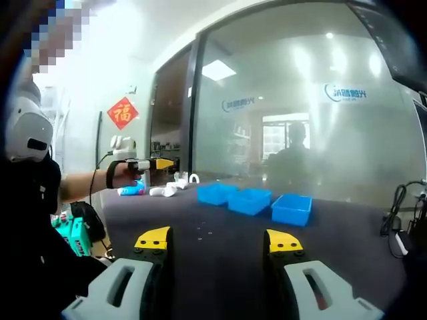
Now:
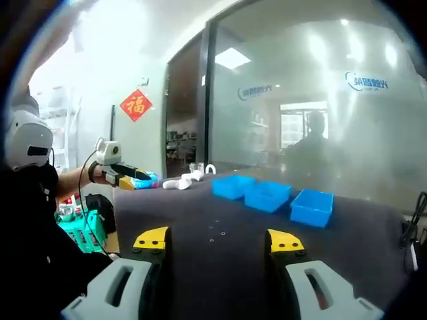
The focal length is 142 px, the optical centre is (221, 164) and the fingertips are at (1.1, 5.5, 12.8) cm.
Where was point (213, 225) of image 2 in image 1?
[200, 226]
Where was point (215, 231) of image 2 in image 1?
[203, 231]
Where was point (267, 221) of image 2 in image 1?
[250, 222]
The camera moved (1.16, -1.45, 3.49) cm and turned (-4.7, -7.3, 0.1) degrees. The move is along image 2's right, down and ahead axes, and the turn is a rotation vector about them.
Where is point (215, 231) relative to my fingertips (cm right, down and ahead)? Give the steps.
In image 1: (203, 231)
Lens distortion: too large to triangulate
Estimated depth ~ 31.2 cm
Right of the camera ~ -1.2 cm
Down from the camera ~ 15.9 cm
From the fingertips = (right, down, depth) - fingertips = (-1.2, 15.9, 31.2) - (1.1, 5.5, 12.8) = (-2.3, 10.4, 18.4) cm
Between the fingers? no
